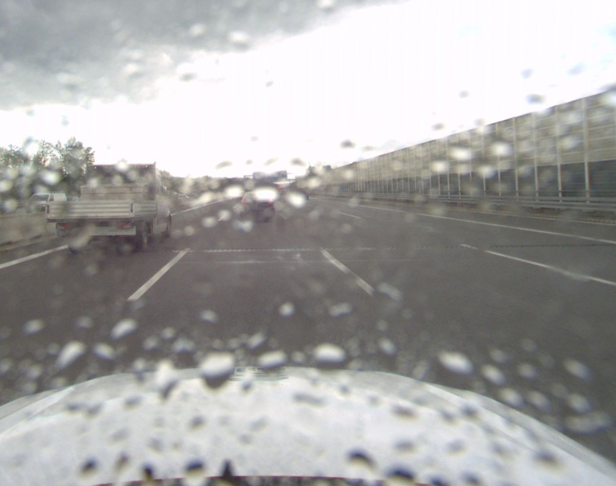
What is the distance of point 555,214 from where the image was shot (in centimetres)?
2399

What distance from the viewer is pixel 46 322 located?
5474 millimetres

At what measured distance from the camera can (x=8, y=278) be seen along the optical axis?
815 cm

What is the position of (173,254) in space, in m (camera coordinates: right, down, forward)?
(-3.26, 0.27, 11.17)

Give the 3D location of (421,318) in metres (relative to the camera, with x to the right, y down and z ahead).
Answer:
(1.25, 0.83, 5.91)

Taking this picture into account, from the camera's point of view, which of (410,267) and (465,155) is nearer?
(410,267)

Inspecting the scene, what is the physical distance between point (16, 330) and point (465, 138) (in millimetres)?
36021

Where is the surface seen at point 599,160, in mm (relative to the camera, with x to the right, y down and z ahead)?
(13068, -3893, 23792)

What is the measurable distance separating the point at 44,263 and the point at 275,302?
18.1 feet

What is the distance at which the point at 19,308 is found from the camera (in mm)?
6023

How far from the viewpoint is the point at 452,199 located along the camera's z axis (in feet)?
119

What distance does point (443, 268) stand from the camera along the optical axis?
9.24m

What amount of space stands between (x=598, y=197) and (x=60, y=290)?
22160mm

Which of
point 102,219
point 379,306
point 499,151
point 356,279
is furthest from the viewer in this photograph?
point 499,151

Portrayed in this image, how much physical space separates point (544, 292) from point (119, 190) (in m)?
8.62

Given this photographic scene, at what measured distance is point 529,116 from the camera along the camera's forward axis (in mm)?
28649

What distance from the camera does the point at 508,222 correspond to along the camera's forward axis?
777 inches

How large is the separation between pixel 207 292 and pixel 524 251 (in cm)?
773

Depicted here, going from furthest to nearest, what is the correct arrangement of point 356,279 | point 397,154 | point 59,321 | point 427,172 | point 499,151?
point 397,154 > point 427,172 > point 499,151 > point 356,279 > point 59,321

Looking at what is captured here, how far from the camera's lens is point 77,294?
688 cm

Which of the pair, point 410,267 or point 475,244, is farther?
point 475,244

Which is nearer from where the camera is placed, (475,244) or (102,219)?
(102,219)

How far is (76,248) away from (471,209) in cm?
2555
